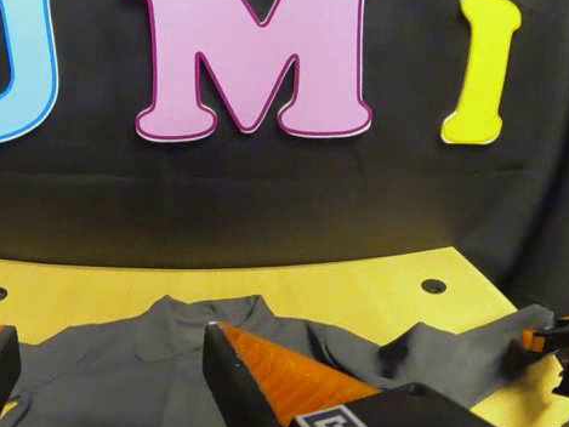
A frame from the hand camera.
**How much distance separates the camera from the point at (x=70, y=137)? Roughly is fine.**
About 20 inches

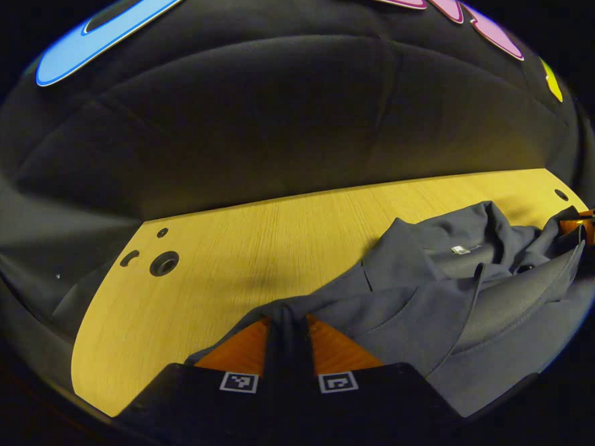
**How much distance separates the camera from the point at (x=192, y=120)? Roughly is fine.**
About 8 inches

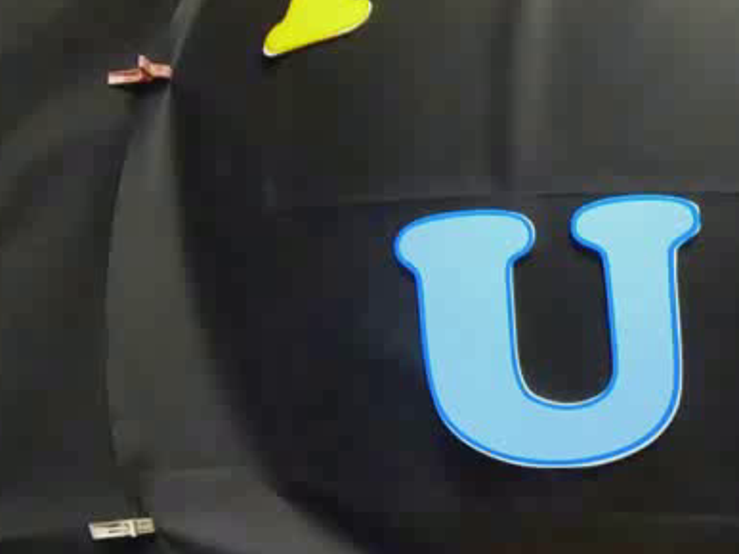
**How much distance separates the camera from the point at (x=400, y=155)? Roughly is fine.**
About 28 inches

